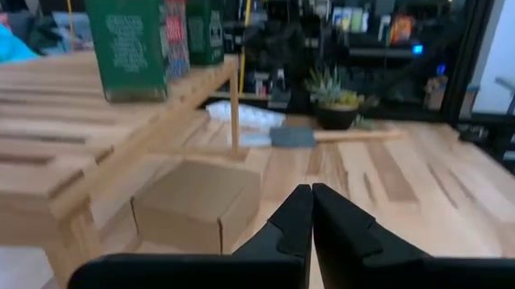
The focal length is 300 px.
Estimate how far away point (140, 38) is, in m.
0.205
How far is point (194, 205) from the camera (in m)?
0.322
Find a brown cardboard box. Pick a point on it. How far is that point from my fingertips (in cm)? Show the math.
Where the fingertips would meet: pixel (305, 201), depth ≈ 11.0 cm
Brown cardboard box: pixel (197, 205), depth ≈ 32.2 cm
Ahead = object depth - fingertip depth = 32.2 - 11.0 = 21.2 cm
Right of the fingertips ≈ -9.8 cm
Down from the fingertips ≈ 4.2 cm
Total distance = √(ahead² + right² + down²) = √(21.2² + (-9.8)² + 4.2²) = 23.7 cm
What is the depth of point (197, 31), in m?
0.349
